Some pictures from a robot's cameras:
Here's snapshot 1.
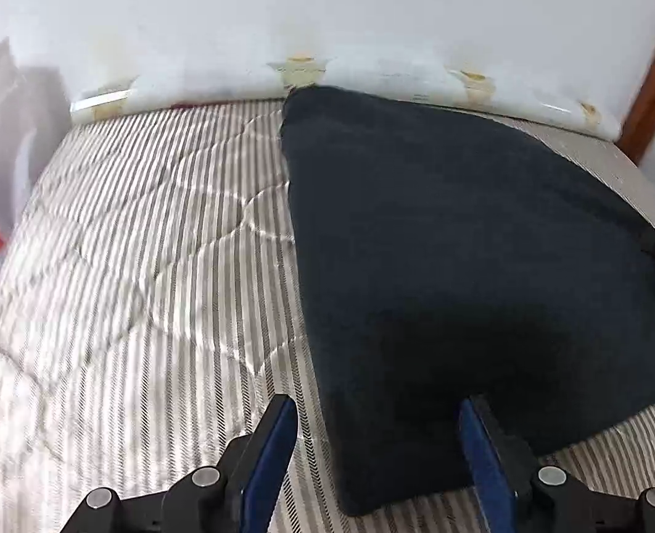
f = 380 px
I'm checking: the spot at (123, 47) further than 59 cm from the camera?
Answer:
no
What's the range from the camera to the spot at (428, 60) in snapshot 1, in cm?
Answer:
49.5
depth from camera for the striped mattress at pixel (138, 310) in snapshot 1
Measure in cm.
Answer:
26.1
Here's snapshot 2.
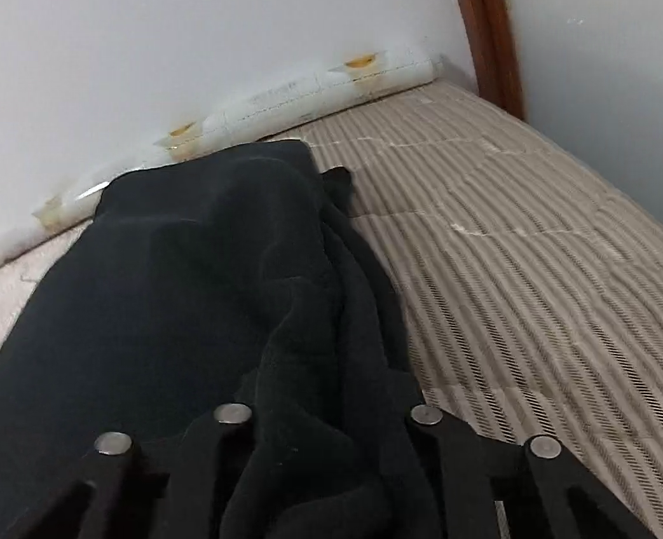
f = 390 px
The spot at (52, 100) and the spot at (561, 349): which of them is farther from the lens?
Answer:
spot at (52, 100)
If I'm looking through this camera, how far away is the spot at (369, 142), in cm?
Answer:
38.0
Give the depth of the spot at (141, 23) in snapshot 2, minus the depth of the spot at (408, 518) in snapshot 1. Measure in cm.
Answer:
21.2
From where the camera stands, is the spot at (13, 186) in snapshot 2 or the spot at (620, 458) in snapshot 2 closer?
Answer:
spot at (620, 458) in snapshot 2
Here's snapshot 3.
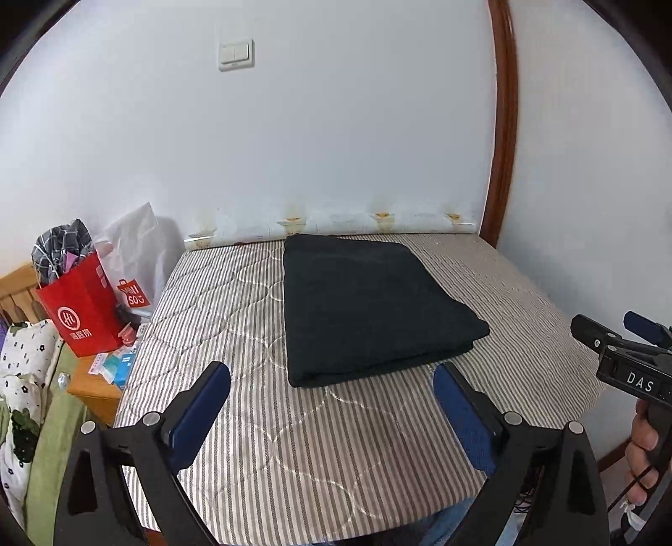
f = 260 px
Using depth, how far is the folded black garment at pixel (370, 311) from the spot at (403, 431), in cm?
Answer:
20.2
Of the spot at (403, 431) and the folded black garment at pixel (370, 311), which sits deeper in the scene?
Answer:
folded black garment at pixel (370, 311)
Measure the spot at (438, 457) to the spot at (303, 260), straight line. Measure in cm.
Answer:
44.0
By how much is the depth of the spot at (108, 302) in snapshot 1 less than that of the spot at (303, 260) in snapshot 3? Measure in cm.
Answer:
27.9
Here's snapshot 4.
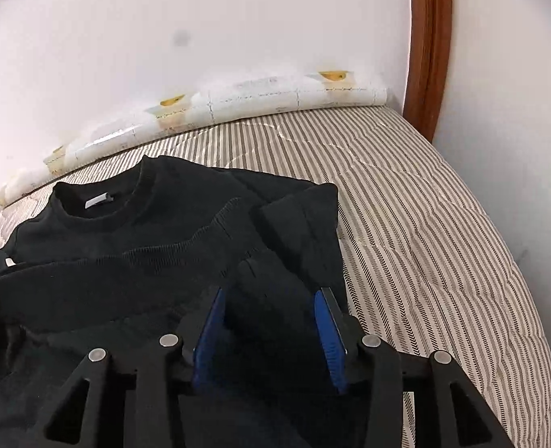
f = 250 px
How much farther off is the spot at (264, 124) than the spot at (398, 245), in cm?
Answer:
13.8
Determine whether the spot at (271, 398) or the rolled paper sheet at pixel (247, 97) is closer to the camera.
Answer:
spot at (271, 398)
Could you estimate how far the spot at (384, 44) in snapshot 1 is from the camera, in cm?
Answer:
47.3
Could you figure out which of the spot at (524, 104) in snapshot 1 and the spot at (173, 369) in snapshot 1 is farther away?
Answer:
spot at (524, 104) in snapshot 1
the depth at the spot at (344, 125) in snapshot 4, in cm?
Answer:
32.5
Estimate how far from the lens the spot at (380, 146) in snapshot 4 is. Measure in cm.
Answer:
29.2
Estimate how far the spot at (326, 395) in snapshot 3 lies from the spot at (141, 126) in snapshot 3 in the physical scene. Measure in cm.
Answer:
75.9
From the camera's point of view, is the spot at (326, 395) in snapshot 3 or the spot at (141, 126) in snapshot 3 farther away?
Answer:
spot at (141, 126) in snapshot 3
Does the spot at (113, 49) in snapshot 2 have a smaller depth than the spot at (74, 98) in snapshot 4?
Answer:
no
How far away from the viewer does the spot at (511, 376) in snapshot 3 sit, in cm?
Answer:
32.7
